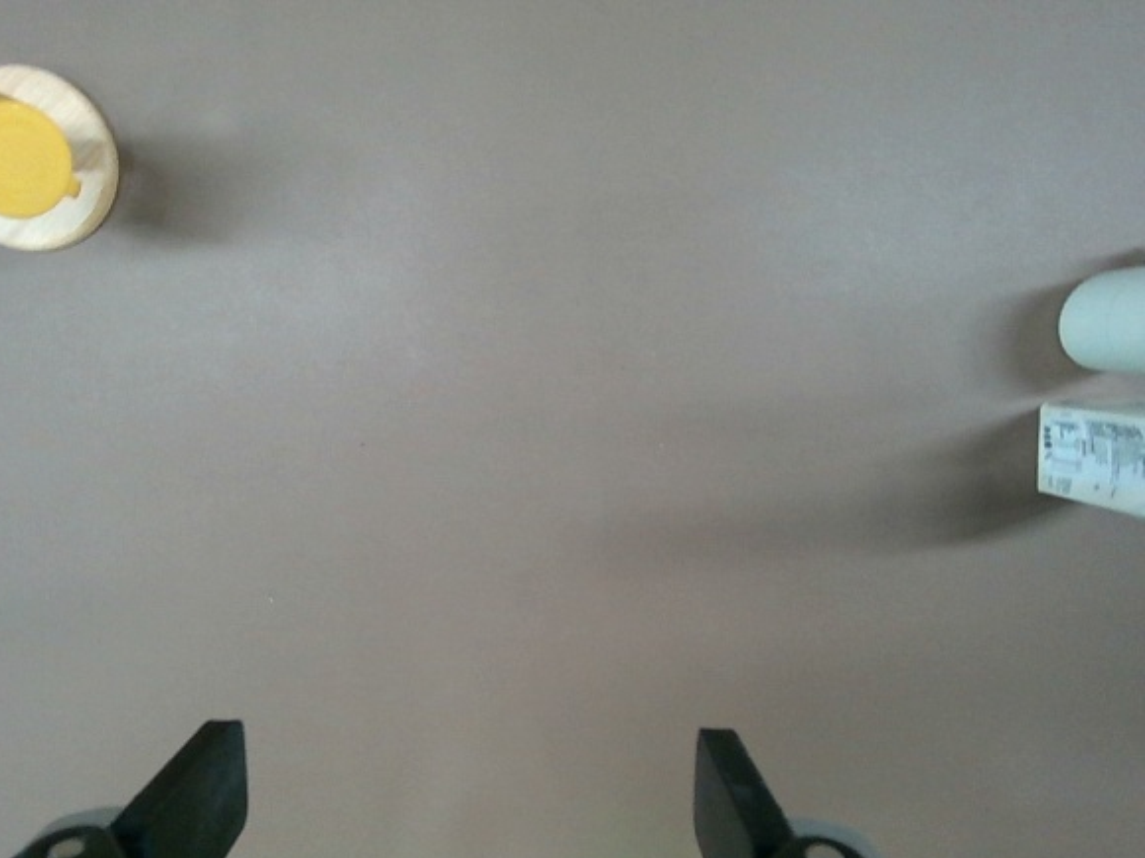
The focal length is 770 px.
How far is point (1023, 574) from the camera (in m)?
0.634
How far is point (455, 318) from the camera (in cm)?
59.8
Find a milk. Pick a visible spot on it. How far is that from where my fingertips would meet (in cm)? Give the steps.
Where the fingertips would meet: at (471, 770), depth ≈ 16.4 cm
Milk: at (1092, 454), depth ≈ 56.0 cm
Forward = object depth - fingertip depth = 56.0 - 16.4 = 39.6 cm
Right of the fingertips ≈ 43.4 cm
Down from the fingertips ≈ -8.2 cm
Total distance = sqrt(forward^2 + right^2 + down^2) = sqrt(39.6^2 + 43.4^2 + (-8.2)^2) = 59.3 cm
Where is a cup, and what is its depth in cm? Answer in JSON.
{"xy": [1106, 320], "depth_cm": 54.0}
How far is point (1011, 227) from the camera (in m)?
0.583
